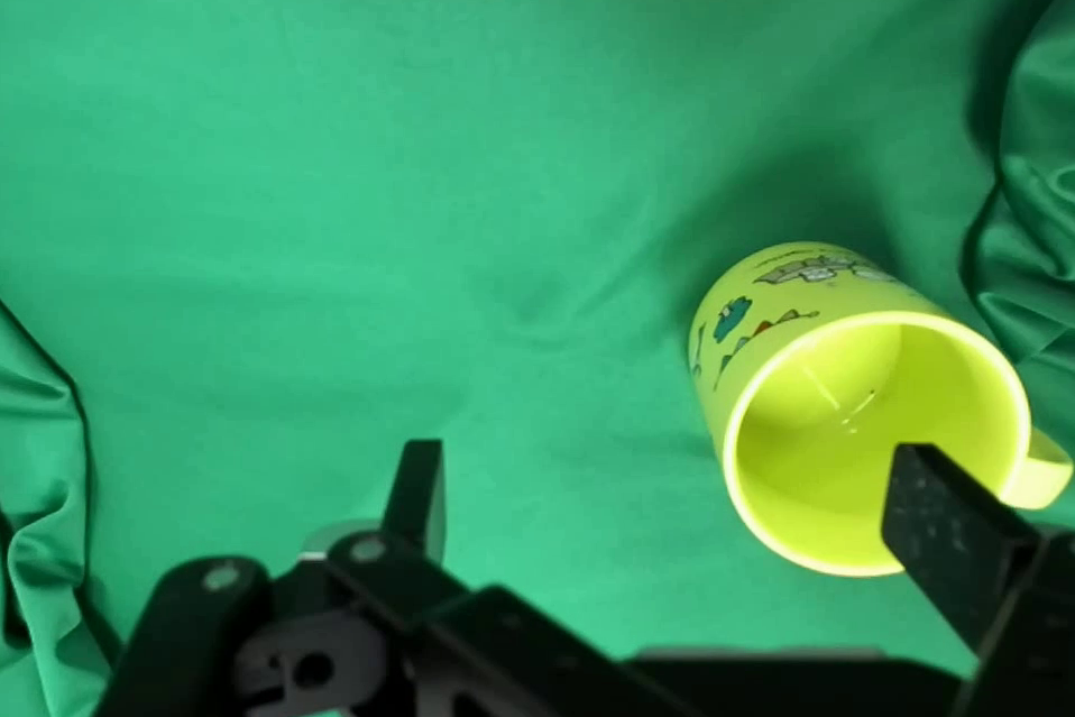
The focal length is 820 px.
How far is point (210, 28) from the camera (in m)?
0.30
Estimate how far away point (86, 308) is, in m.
0.34
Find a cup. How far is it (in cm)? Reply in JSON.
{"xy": [843, 371], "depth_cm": 31.8}
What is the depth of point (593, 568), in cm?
37.5
